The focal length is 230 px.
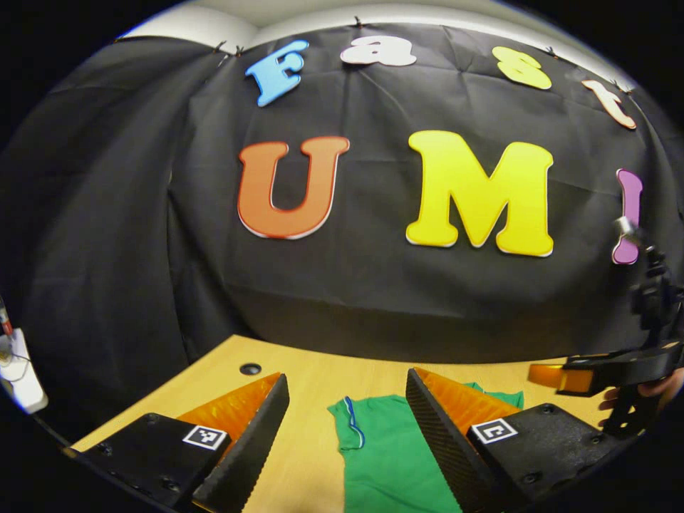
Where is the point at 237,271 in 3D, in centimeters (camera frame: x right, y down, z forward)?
(-26.0, 4.3, 52.6)

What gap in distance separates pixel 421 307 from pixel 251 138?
23.50 inches

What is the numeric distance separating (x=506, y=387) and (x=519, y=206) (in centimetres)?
44.2

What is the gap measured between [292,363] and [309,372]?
5.6cm

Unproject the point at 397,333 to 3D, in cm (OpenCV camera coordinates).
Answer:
(13.0, 20.3, 49.0)

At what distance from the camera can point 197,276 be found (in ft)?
1.79

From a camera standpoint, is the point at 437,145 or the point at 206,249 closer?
the point at 437,145

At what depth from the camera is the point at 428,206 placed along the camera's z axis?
40.6 centimetres

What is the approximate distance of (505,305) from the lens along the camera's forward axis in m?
0.42

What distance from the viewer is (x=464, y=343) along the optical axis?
1.521 feet

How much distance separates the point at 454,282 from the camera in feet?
1.42

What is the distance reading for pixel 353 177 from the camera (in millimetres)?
427

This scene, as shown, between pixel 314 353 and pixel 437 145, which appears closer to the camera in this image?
pixel 437 145

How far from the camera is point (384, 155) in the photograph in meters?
0.41

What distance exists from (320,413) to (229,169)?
63.0 centimetres

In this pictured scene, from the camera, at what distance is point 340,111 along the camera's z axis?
40.9 centimetres
